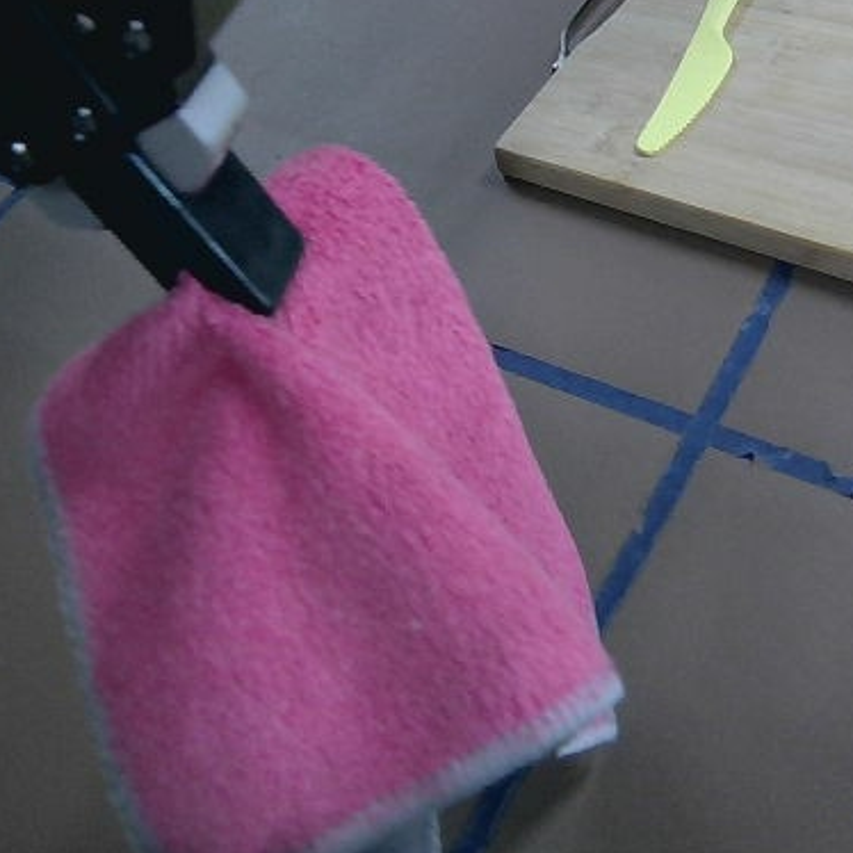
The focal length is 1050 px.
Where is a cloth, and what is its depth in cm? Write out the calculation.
Position in the image: (327, 585)
Endpoints: (178, 285), (408, 819)
Size in pixels = √((408 − 178)² + (819 − 285)²) = 581 px
Physical size ≈ 10.9 cm
Depth = focal length × physical size ÷ size in pixels = 1050 × 10.9 ÷ 581 = 19.7 cm
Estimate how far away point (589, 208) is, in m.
0.471
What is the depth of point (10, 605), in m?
0.410
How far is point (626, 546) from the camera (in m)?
0.367
